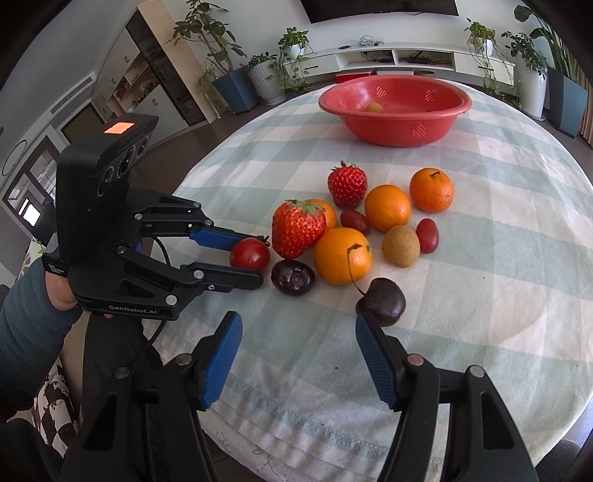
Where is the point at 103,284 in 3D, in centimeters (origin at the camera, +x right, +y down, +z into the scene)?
(-11.9, 1.6, 10.1)

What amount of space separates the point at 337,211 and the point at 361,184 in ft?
0.109

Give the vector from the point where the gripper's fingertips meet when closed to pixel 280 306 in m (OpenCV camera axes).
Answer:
(-0.014, -0.001, 0.037)

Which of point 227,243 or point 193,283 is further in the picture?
point 227,243

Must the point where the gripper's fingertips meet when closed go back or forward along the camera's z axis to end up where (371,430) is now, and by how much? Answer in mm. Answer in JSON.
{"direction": "back", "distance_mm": 34}

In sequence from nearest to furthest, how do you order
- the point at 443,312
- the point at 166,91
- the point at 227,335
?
the point at 227,335 → the point at 443,312 → the point at 166,91

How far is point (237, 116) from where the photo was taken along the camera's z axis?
7.169ft

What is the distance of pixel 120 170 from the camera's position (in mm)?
102

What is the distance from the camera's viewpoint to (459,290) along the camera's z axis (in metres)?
0.125

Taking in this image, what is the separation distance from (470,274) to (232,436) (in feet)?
0.651

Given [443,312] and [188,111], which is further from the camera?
[188,111]

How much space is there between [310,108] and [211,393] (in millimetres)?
460

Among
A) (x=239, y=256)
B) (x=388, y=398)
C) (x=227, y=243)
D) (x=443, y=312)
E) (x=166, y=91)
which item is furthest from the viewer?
(x=166, y=91)

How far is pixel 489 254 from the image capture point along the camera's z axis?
0.126m

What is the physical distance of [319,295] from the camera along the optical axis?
6.34 inches

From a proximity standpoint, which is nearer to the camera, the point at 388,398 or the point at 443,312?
the point at 388,398

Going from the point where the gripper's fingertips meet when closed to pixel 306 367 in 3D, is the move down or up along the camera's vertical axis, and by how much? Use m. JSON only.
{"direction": "down", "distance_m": 0.033}

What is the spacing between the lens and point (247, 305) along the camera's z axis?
0.574ft

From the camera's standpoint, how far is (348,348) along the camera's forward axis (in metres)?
0.132

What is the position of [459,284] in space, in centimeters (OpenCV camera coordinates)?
(11.1, 1.8, 12.6)

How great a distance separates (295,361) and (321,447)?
2.34 inches

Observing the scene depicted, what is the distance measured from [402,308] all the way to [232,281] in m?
0.115

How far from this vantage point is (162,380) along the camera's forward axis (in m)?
0.060

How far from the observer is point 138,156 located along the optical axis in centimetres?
12.4

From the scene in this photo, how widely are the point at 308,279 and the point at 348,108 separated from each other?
26.4 centimetres

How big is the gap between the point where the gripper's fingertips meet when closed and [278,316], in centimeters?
3.6

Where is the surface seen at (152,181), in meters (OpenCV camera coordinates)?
(-1.644, -0.864, 2.101)
